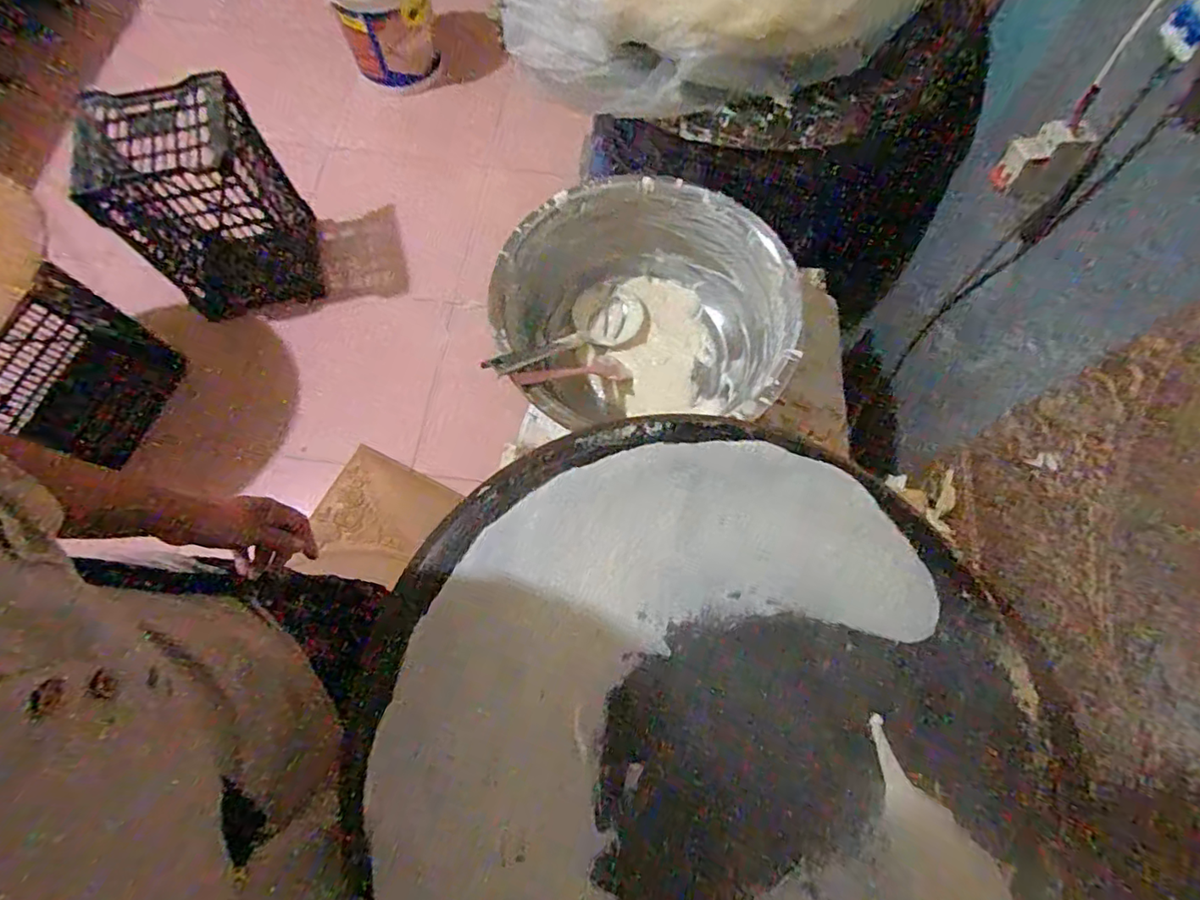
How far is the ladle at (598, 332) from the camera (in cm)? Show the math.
Endpoints: (499, 376), (621, 293)
Real size: about 21.5 cm
Size in pixels = sqrt((621 - 499)^2 + (376 - 293)^2) = 148 px
Focal length: about 570 px
Distance from the camera = focal length * real size / size in pixels = 570 * 21.5 / 148 = 82.8 cm
